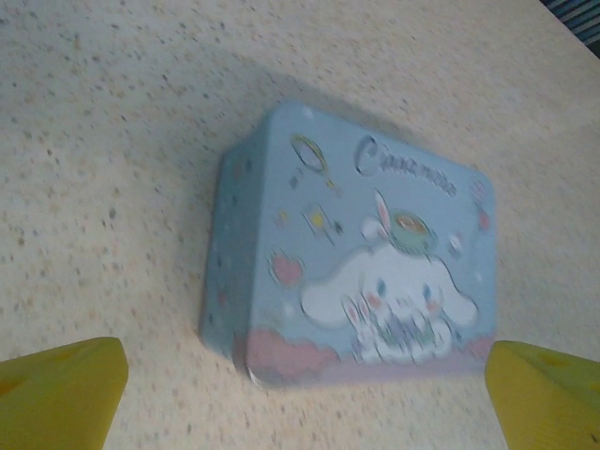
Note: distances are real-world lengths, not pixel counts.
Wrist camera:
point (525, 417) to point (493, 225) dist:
189 millimeters
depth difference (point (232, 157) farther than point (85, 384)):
125 millimeters
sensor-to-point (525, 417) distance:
78 millimeters
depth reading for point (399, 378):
186 millimeters
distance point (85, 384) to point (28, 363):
12 millimeters
